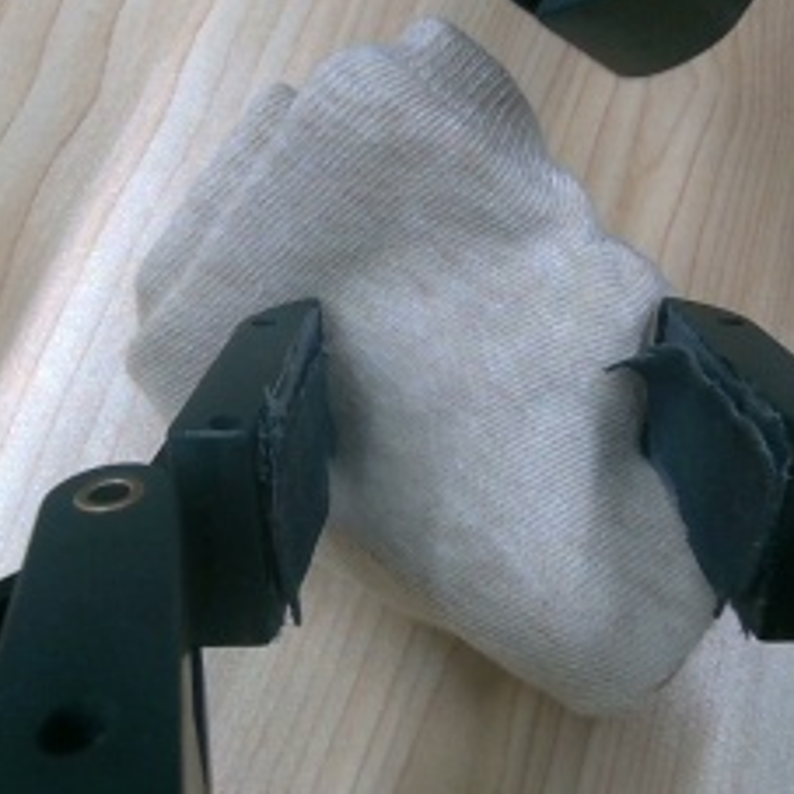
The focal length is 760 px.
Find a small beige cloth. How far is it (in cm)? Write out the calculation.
Position in the image: (383, 201)
Endpoints: (227, 144), (711, 595)
Apparent size = sqrt((711 - 227)^2 + (595 - 144)^2) = 662 px
Physical size ≈ 8.3 cm
Depth = focal length * physical size / apparent size = 760 * 8.3 / 662 = 9.5 cm
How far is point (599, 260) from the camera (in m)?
0.10
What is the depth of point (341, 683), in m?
0.11
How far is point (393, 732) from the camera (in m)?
0.11
